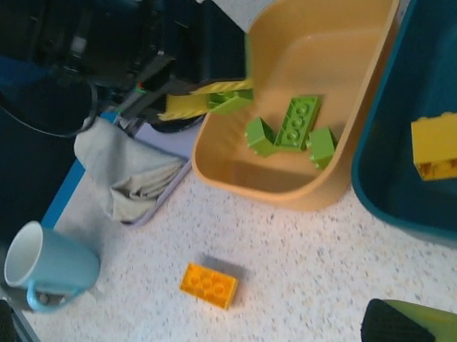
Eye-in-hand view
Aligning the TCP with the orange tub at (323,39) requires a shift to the right.
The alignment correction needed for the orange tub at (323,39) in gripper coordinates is 16.4 cm to the right and 4.0 cm up.
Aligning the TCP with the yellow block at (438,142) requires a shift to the right.
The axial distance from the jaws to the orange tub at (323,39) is 39.1 cm.
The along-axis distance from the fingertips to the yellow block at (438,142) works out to 19.1 cm.
